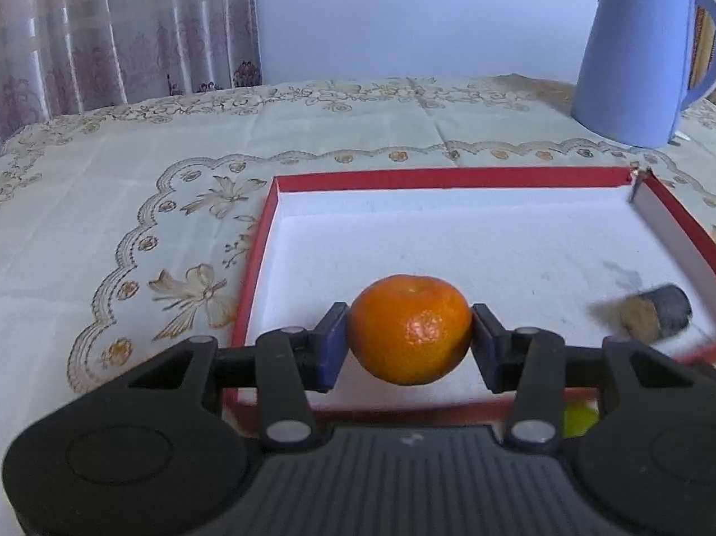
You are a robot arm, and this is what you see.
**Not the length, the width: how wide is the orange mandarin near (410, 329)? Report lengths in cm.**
about 4.0 centimetres

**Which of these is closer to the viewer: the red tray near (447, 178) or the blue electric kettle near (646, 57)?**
the red tray

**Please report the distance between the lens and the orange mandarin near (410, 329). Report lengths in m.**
about 0.125 metres

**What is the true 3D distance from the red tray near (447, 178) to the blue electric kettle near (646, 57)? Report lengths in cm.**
about 32.5 centimetres

